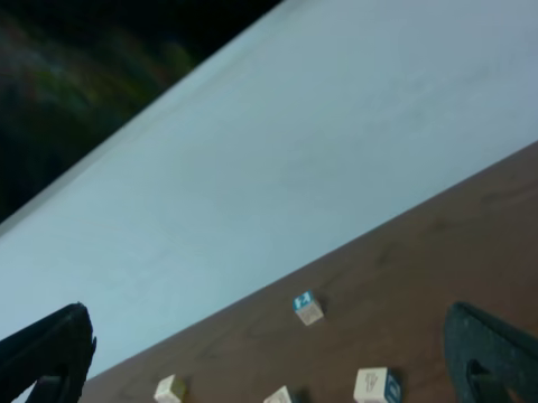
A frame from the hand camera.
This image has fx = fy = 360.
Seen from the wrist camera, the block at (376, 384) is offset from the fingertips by 103mm to the right.
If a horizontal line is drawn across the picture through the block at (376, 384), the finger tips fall above it.
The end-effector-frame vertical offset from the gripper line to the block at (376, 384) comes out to 220mm down.
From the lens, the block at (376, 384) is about 330mm away.
